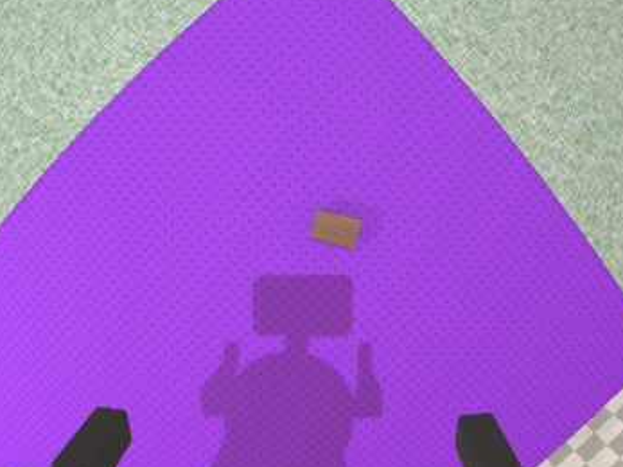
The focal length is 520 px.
Is the block located at (334, 229) more than 80 cm from where the picture was taken? (Y/N)
Answer: N
How far back from the lens is the surface at (166, 284)? Tell me briefly.
Answer: The scene depth at the surface at (166, 284) is 41.8 cm.
I want to know how far the surface at (70, 300) is from the camera. Tell me briefly.
Answer: The depth of the surface at (70, 300) is 42.2 cm.
How far from the camera would you say the surface at (151, 230) is? Use a full sentence.
Answer: In camera coordinates, the surface at (151, 230) has a depth of 41.3 cm.
does the surface at (264, 167) exceed 17 cm in distance from the camera
(Y/N)
Answer: Y
Compute the depth of the surface at (534, 275) in camera coordinates. Use a full sentence.
Answer: Seen from the camera, the surface at (534, 275) lies at a depth of 41.5 cm.
